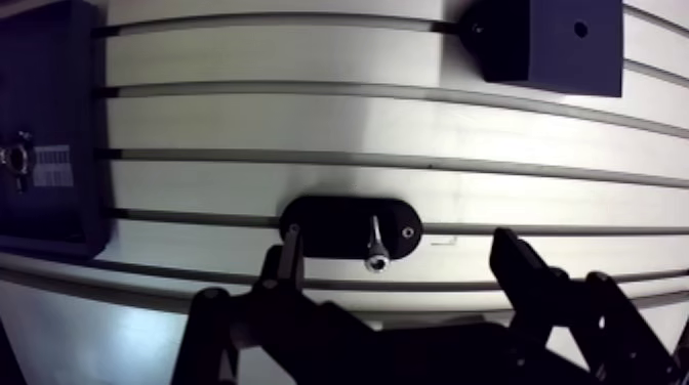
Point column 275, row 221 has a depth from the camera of 29.6 cm.
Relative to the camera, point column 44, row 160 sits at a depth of 27.7 cm.
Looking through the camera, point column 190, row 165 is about 28.3 cm away.
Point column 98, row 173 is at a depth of 28.4 cm.
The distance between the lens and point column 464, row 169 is 28.5 cm.
